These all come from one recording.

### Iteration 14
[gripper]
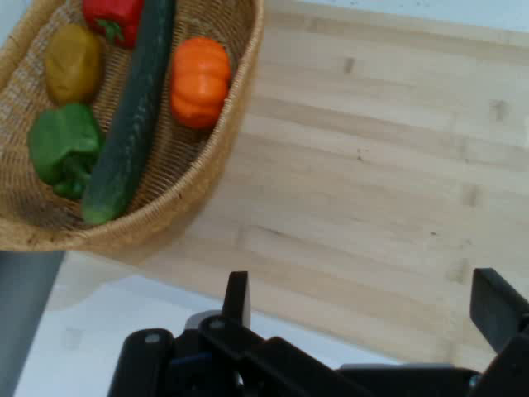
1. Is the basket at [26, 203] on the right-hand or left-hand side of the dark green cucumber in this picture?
left
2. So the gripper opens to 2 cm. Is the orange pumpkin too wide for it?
yes
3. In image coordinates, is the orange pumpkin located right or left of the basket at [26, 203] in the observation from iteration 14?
right

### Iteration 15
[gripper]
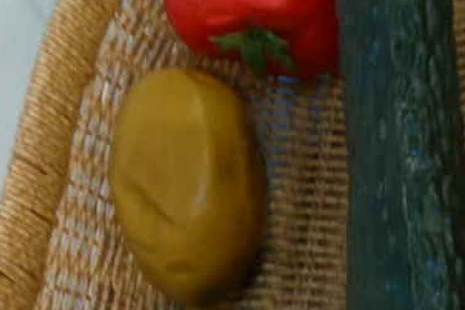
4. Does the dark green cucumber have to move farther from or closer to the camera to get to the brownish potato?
farther
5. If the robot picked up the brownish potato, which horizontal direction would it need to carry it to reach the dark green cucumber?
right
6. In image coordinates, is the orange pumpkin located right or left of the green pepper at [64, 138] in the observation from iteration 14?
right

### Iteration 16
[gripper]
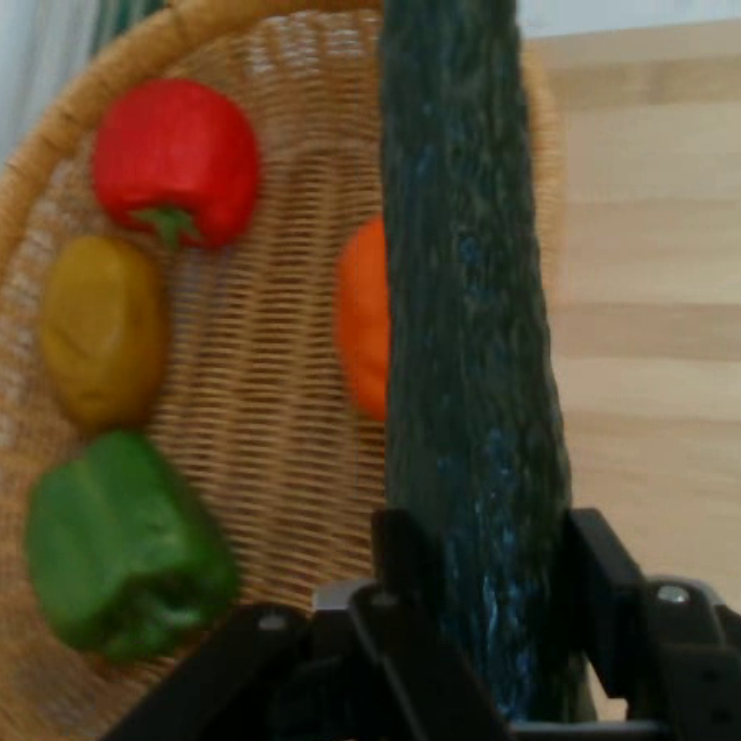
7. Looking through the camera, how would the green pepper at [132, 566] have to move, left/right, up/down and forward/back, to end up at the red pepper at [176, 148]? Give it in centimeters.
right 0.7, then up 16.9, then forward 7.2
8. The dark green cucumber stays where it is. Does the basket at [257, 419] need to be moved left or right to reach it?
right
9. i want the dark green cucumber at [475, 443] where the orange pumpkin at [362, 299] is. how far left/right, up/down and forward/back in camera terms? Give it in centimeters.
left 0.9, then up 4.2, then forward 18.5
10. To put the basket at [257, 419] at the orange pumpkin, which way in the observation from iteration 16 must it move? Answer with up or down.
up
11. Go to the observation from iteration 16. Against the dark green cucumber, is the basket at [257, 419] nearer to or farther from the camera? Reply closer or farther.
farther
